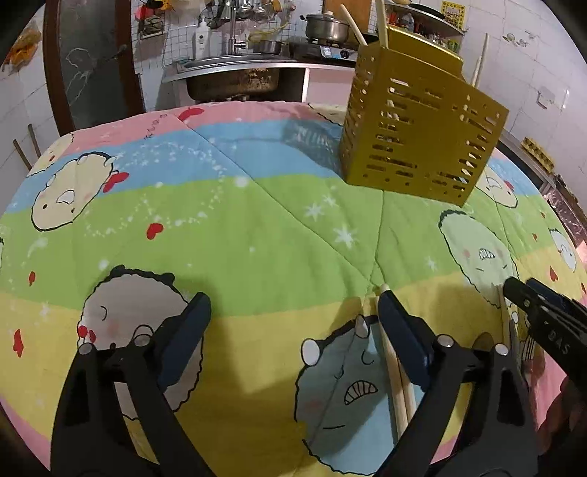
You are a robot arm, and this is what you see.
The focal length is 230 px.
How far is pixel (360, 251) from me, looking through this camera? Answer in a sentence. Answer: Seen from the camera, pixel (360, 251) lies at a depth of 0.151 metres.
How far is pixel (209, 263) from me, looking through this camera? Answer in a sentence. Answer: Seen from the camera, pixel (209, 263) lies at a depth of 0.135 metres.
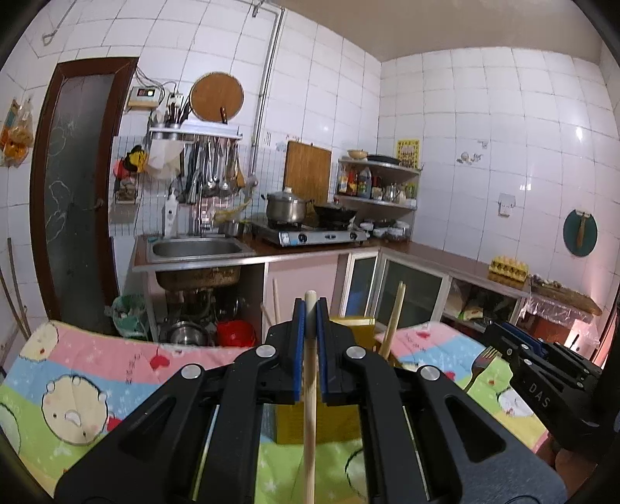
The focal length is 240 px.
How far is pixel (426, 214) from me, looking through this camera? Answer in a sentence. Answer: Seen from the camera, pixel (426, 214) lies at a depth of 1.926 metres.
How far is pixel (245, 198) from me, looking through this camera? Answer in a sentence. Answer: Seen from the camera, pixel (245, 198) lies at a depth of 1.526 metres.
